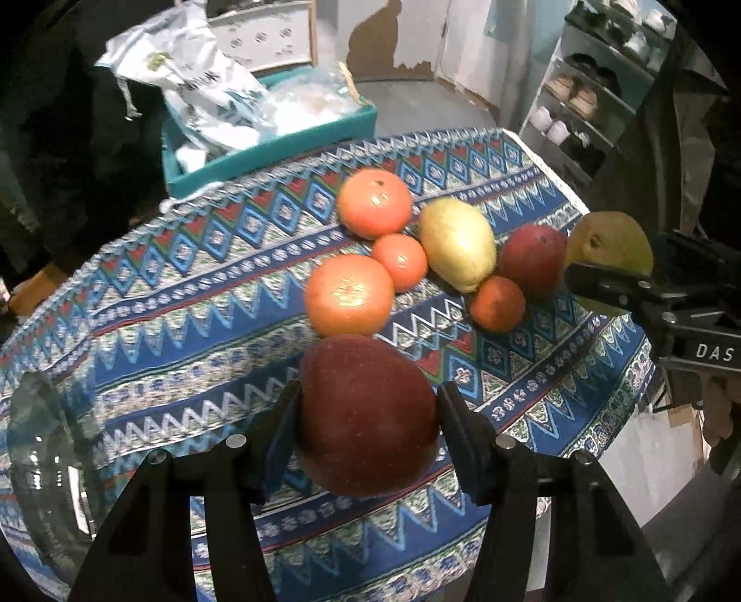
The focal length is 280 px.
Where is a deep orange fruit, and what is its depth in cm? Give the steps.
Position in the image: (348, 293)
Endpoints: (303, 296), (393, 294)
Size in the image = √((393 - 303)² + (296 - 294)²) = 90 px
Real size ≈ 6.2 cm
Distance from the camera = focal length × real size / size in the image = 280 × 6.2 / 90 = 19.3 cm
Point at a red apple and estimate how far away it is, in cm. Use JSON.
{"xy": [369, 427], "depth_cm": 8.9}
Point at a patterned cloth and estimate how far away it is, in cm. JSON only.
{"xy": [181, 331], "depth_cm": 19.9}
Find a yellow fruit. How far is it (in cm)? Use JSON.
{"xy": [456, 237], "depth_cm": 20.3}
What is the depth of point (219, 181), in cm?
33.8
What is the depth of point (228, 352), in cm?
20.2
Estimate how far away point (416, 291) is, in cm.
24.7
